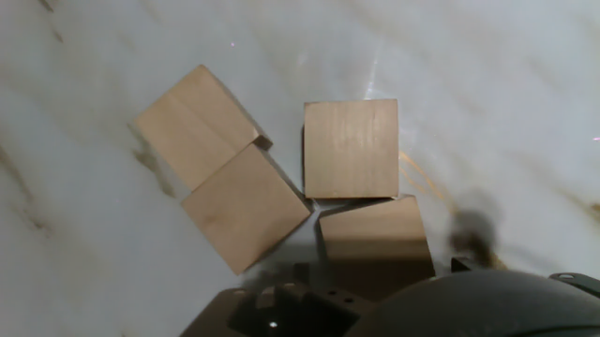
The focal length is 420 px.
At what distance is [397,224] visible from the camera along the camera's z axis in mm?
212

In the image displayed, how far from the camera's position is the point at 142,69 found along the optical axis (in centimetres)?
27.5

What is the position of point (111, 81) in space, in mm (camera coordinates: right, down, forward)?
(-126, -57, 276)

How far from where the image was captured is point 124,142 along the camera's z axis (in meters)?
0.273

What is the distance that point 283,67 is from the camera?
270 millimetres

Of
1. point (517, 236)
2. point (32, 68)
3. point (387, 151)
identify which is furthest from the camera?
point (32, 68)

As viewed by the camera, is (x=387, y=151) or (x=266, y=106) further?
(x=266, y=106)

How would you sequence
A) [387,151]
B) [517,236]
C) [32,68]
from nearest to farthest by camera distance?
[387,151]
[517,236]
[32,68]

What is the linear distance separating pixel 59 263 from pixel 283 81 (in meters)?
0.183

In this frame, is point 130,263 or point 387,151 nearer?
point 387,151

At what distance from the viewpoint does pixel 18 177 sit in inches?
10.83

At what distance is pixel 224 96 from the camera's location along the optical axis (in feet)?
0.724

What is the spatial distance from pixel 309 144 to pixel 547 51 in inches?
6.44

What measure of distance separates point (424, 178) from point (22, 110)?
0.262 m

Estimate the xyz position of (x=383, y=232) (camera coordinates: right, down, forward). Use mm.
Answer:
(39, 31, 212)

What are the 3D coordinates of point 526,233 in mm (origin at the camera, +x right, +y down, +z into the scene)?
(132, 38, 254)

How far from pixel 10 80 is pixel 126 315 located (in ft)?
0.564

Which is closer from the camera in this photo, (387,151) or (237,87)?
(387,151)

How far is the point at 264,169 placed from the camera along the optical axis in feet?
0.711

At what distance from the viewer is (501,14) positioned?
10.37 inches

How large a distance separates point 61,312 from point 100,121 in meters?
0.123

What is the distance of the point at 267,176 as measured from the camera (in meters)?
0.216

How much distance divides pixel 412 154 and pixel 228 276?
13.7 centimetres
